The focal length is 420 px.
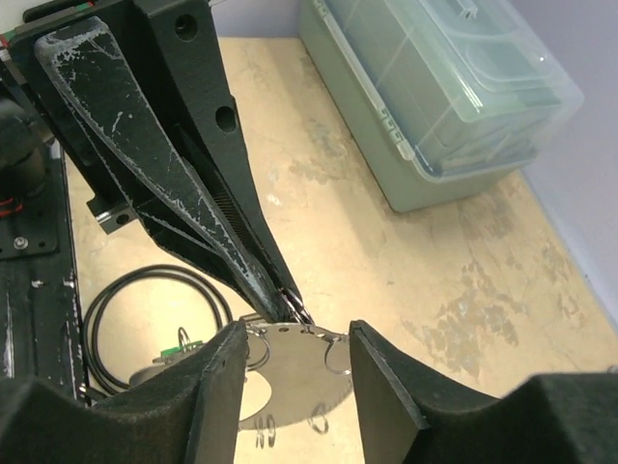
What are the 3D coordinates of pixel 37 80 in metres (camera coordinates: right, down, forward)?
(-0.085, -0.047, 0.130)

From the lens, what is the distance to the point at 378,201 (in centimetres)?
62.0

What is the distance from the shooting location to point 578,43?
2.141 feet

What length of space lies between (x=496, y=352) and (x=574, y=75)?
454 mm

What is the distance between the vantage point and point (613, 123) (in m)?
0.625

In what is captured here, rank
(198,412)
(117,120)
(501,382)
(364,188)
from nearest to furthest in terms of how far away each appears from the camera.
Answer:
(198,412)
(117,120)
(501,382)
(364,188)

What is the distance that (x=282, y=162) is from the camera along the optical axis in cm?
60.7

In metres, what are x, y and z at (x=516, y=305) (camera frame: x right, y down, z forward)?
(0.297, 0.106, 0.601)

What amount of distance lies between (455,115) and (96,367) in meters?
0.463

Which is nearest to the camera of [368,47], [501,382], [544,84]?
[544,84]

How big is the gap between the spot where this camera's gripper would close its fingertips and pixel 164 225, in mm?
73

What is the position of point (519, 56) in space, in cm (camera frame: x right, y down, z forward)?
(25.7, -21.4, 51.3)

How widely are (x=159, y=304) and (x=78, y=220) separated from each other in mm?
141

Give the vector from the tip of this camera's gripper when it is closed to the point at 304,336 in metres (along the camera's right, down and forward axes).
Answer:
(0.002, 0.011, 0.010)

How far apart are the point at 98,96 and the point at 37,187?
41.8cm

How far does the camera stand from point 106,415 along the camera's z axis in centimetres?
4.3

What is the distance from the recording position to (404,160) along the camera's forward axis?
0.541 meters

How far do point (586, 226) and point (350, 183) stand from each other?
0.400m

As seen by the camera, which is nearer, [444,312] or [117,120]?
[117,120]

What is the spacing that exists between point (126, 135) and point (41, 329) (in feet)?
1.229

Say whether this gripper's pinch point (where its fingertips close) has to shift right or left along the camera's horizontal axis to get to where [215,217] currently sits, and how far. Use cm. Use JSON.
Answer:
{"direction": "left", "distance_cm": 3.1}

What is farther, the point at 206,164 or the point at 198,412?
the point at 206,164

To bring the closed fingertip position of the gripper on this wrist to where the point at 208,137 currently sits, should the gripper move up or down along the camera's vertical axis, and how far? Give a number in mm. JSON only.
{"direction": "up", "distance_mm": 62}

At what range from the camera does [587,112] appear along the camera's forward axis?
2.148 feet

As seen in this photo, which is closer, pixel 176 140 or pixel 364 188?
pixel 176 140

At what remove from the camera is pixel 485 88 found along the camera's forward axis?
46.3cm

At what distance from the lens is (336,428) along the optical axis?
0.453m
